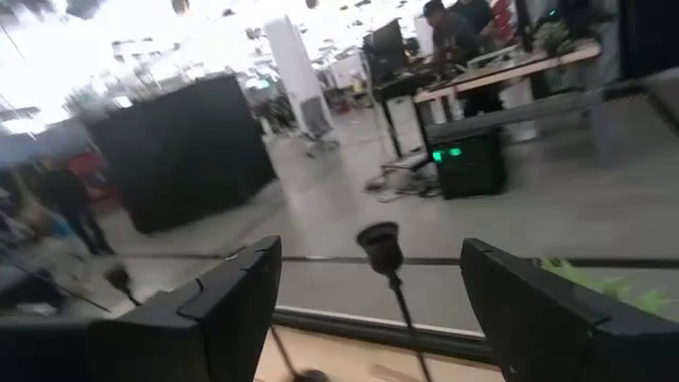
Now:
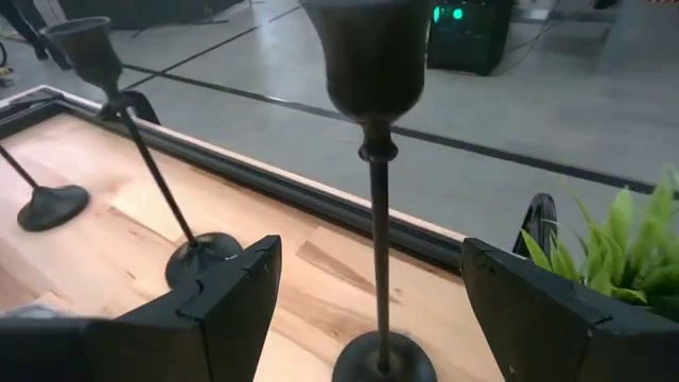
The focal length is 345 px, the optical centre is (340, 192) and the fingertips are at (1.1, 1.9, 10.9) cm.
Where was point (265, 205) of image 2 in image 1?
[341, 343]
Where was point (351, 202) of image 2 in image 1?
[404, 326]
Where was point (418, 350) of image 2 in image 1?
out of view
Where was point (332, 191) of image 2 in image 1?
[387, 322]
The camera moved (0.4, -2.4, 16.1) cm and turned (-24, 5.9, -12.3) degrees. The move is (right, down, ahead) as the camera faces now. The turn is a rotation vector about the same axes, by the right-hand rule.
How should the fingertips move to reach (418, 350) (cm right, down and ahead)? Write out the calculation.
Same point in image 1: out of view, so can't triangulate
Depth by eye ≈ 22.1 cm
Right of the camera = (x − centre x) × depth ÷ focal length = (418 − 340) × 22.1 ÷ 345 = 5.0 cm
Down from the camera = (y − centre y) × depth ÷ focal length = (350 − 192) × 22.1 ÷ 345 = 10.1 cm
From the fingertips = (right, down, depth) − fingertips = (5.0, 10.1, 22.1) − (1.1, 1.9, 10.9) = (3.9, 8.2, 11.2) cm
If I closed now, would that point be between the fingertips? no
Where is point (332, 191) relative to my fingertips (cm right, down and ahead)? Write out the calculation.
Same point in image 1: (387, 322)
Lens distortion: small
With the camera's turn undone = (387, 322) rotated by (24, -5.9, 12.3) degrees = (337, 175)
Disparity in y = 175 − 191 = -16 px
Pixels from centre = 175 − 192 = -17 px
Depth = (focal length × move down − pixels from centre × move ahead) ÷ disparity = (345 × (-2.4) − (-17) × 16.1) ÷ (-16) = (-828 − (-273.7)) ÷ (-16) = -554.3 ÷ (-16) = 34.6 cm
Right of the camera = (x − centre x) × depth ÷ focal length = (332 − 340) × 34.6 ÷ 345 = -0.8 cm
Down from the camera = (y − centre y) × depth ÷ focal length = (191 − 192) × 34.6 ÷ 345 = -0.1 cm
From the fingertips = (right, down, depth) − fingertips = (-0.8, -0.1, 34.6) − (1.1, 1.9, 10.9) = (-1.9, -2.0, 23.7) cm
If I closed now, would that point be between the fingertips? no
